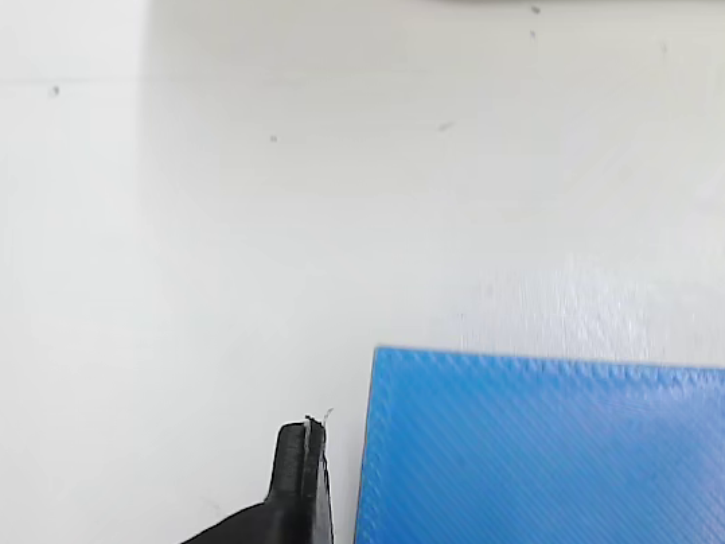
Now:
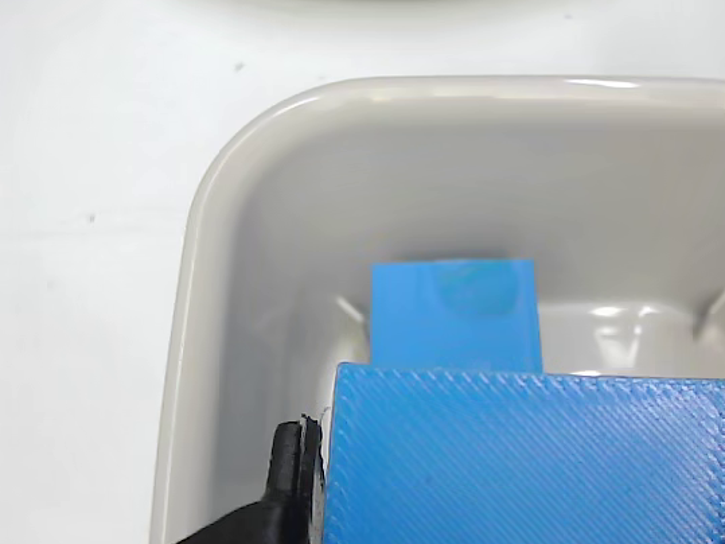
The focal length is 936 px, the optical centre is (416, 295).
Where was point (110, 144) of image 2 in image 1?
out of view
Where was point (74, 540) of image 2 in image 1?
out of view
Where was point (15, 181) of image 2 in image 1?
out of view
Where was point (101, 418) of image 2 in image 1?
out of view
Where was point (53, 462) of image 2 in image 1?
out of view
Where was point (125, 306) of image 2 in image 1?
out of view
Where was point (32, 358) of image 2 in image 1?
out of view
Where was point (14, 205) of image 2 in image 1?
out of view
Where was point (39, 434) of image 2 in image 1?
out of view
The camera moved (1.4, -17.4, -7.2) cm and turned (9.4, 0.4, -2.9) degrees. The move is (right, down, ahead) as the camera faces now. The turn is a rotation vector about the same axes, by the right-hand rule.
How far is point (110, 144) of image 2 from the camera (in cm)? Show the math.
In image 1: out of view, so can't triangulate
Estimated depth ≈ 35.9 cm
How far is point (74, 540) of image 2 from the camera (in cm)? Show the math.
In image 1: out of view, so can't triangulate
Estimated depth ≈ 28.4 cm
